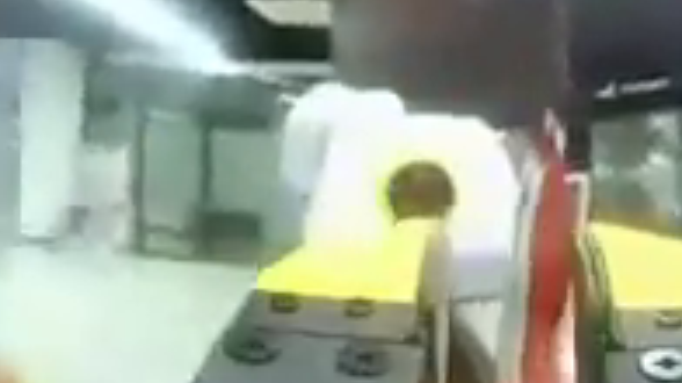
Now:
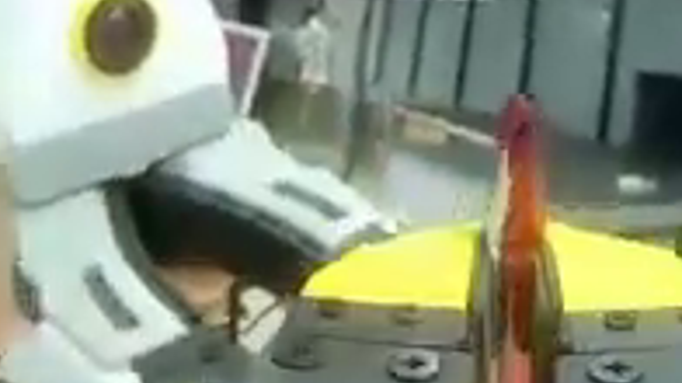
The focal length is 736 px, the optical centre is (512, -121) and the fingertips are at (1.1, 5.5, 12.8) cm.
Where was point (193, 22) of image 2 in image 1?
[487, 176]
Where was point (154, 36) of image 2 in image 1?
[453, 196]
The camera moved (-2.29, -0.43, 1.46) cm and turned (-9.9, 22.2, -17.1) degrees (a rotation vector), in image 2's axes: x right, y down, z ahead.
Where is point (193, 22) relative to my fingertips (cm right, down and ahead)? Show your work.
Same point in image 1: (487, 176)
Lens distortion: too large to triangulate
Estimated depth: about 18.1 cm
Right of the camera: about -8.5 cm
Down from the camera: about 3.8 cm
Offset = (right, down, depth) - fingertips = (-8.5, 3.8, 18.1) - (1.1, 5.5, 12.8) = (-9.6, -1.7, 5.3) cm
Would the fingertips close on that exact spot? no
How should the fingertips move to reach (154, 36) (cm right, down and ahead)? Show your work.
Same point in image 1: (453, 196)
Lens distortion: too large to triangulate
Estimated depth: about 17.1 cm
Right of the camera: about -9.2 cm
Down from the camera: about 4.0 cm
Offset = (right, down, depth) - fingertips = (-9.2, 4.0, 17.1) - (1.1, 5.5, 12.8) = (-10.3, -1.5, 4.3) cm
Would the fingertips close on that exact spot? no
